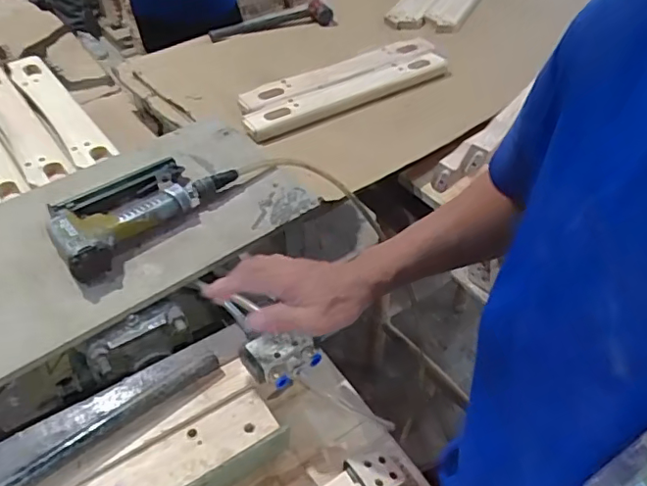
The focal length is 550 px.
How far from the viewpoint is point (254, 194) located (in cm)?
76.5

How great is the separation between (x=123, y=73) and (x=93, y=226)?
2.285 feet

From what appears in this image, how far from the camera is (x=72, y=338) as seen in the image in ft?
2.01

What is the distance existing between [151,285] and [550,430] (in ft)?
1.57

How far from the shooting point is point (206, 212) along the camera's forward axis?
73.9 cm

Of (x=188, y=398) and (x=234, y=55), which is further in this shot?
(x=234, y=55)

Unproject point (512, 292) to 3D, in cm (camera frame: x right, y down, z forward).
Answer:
(12.8, 3.4, 37.5)

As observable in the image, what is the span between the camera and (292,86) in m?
1.14

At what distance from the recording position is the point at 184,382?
1.948 ft

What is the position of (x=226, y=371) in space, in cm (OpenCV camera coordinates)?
(-10.8, 14.5, 62.1)

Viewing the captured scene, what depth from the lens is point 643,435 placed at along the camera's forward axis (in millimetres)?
247

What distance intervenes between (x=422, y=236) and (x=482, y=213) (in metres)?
0.07

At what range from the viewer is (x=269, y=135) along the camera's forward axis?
41.49 inches

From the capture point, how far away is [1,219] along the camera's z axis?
0.72 m

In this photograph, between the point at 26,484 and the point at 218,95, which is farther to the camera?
the point at 218,95

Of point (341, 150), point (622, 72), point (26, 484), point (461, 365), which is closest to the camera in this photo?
point (622, 72)

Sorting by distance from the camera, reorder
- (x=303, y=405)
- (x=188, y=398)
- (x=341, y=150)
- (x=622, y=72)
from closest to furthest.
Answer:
(x=622, y=72)
(x=188, y=398)
(x=303, y=405)
(x=341, y=150)

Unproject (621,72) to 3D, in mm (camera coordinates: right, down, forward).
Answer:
(156, -90, 290)

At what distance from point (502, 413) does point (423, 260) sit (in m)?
0.21

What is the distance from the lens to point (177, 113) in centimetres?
116.3

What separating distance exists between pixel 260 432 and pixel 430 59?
951mm

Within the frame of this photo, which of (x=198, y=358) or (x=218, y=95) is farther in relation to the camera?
(x=218, y=95)

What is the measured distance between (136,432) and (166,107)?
0.78 metres
